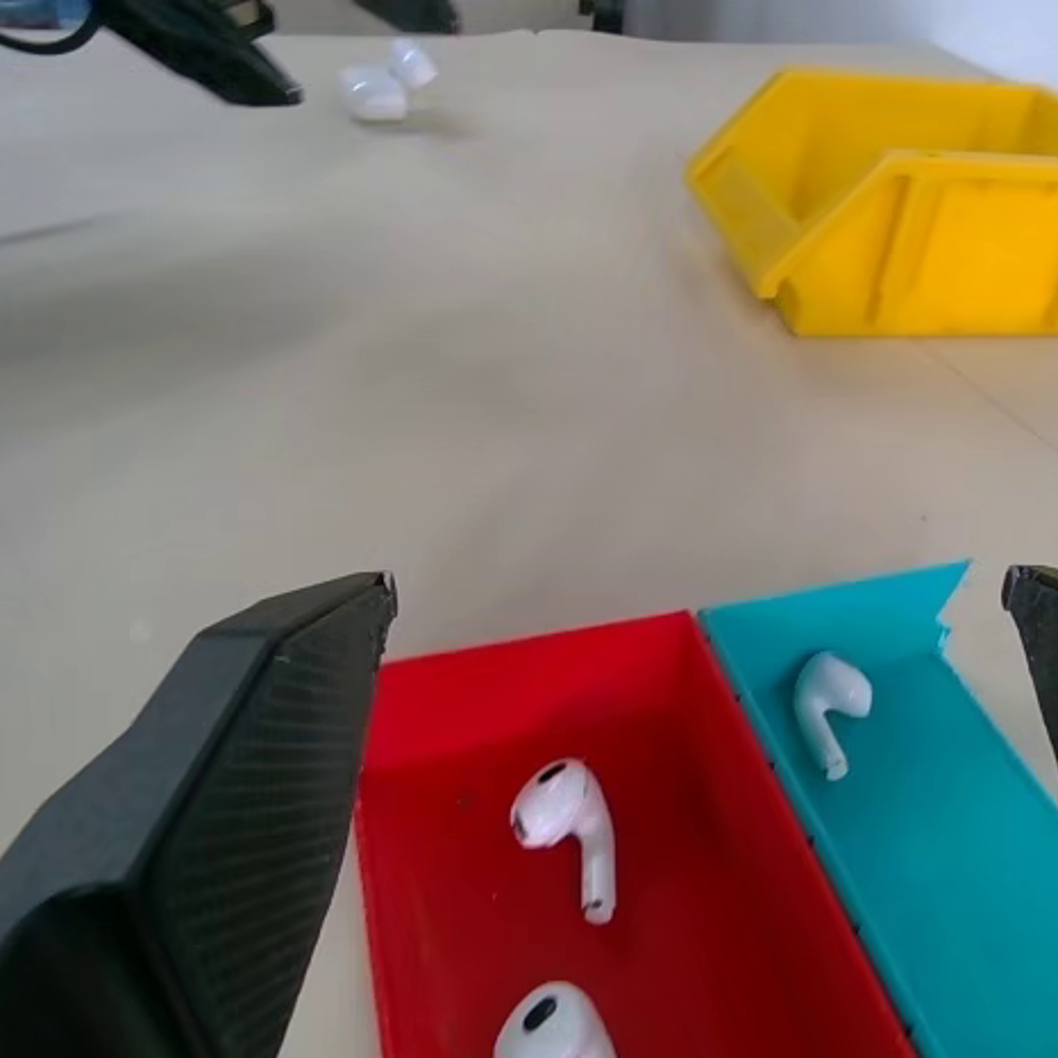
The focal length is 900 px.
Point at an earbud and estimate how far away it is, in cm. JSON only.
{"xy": [561, 804], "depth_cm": 20.0}
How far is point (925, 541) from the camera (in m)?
0.297
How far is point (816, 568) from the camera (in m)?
0.277
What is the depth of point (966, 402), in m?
0.379
